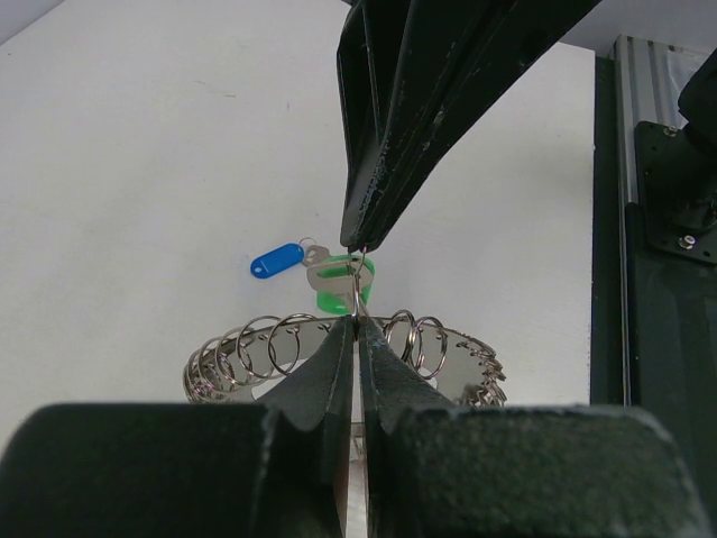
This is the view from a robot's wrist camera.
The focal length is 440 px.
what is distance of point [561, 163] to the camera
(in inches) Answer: 19
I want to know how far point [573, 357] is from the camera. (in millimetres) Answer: 354
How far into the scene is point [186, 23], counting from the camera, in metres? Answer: 0.58
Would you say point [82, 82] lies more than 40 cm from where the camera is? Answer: yes
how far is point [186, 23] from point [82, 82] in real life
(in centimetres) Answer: 16
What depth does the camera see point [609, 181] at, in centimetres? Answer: 48
